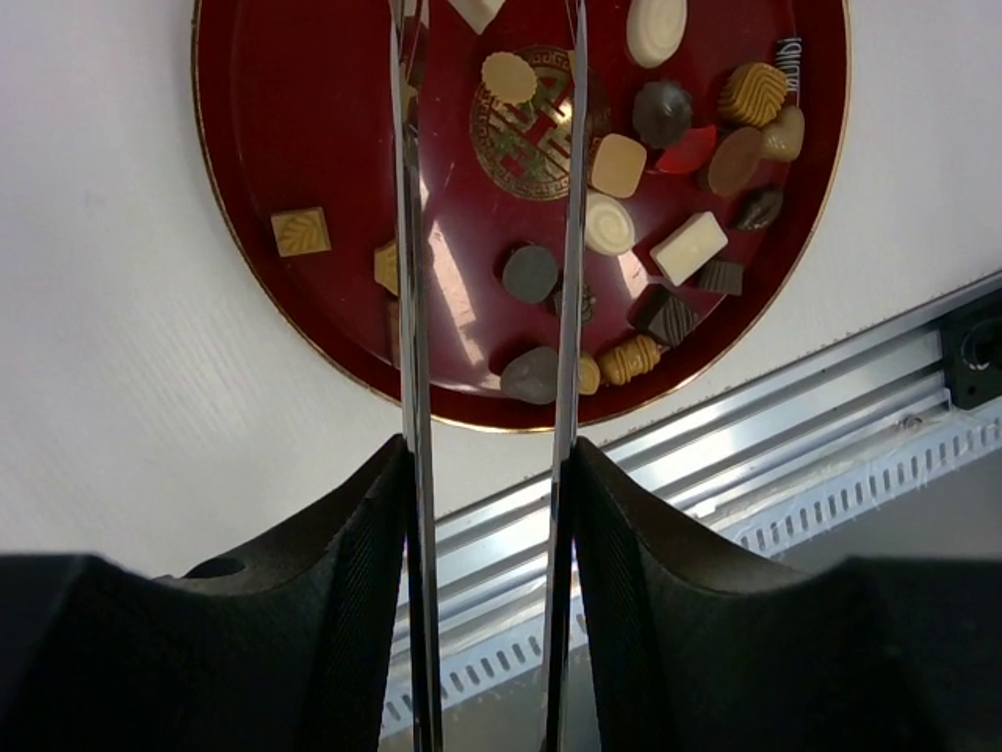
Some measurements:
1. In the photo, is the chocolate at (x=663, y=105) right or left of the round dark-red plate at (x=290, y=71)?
Right.
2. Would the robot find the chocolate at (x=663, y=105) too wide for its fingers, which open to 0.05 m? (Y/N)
N.
